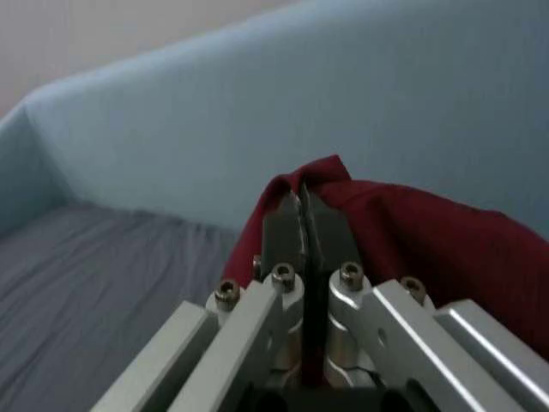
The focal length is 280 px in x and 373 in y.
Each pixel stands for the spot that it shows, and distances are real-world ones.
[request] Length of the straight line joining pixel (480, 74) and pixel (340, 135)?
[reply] 0.225 m
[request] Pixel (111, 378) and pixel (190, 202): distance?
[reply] 0.452 m
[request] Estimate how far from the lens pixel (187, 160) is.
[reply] 0.785 m
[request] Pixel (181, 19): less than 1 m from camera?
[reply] Yep
